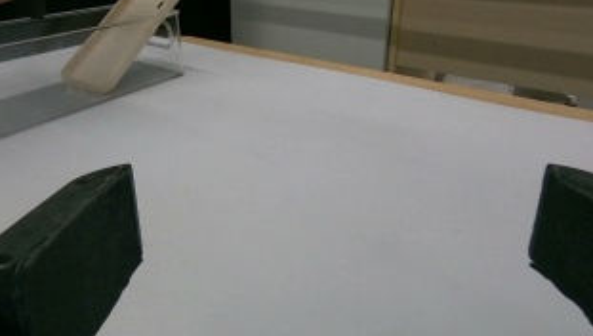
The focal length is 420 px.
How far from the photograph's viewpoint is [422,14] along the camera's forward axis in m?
1.442

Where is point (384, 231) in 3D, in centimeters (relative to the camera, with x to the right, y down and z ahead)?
(5.0, 3.6, 23.8)

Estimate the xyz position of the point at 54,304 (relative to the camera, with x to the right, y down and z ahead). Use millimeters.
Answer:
(-37, 21, 64)

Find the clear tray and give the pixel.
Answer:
(37,104)

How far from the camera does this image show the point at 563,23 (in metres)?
1.220

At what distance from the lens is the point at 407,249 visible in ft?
0.740

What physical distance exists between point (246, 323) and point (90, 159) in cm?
20.2

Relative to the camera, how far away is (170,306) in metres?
0.192

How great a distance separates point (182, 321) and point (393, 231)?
0.123m

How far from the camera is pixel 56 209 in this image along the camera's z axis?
0.071 metres

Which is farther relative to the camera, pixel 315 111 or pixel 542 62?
pixel 542 62

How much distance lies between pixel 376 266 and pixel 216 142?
0.178m

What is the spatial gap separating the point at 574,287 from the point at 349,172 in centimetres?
21.6

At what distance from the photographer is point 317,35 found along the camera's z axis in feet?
5.484

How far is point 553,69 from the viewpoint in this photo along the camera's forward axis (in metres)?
1.296

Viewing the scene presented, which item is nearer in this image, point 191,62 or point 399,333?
point 399,333

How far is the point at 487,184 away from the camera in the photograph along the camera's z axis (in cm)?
28.1

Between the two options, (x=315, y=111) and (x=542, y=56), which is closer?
(x=315, y=111)
